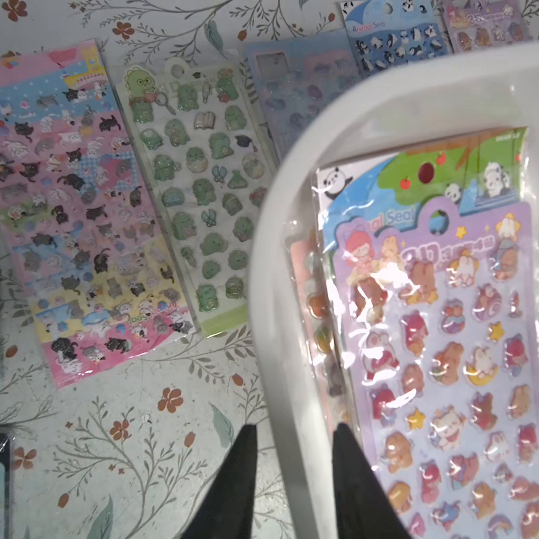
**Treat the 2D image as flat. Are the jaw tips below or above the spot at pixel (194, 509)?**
above

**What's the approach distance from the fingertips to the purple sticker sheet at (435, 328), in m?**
0.037

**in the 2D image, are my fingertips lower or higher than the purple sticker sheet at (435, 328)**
lower

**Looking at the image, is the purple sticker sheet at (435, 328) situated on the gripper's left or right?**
right

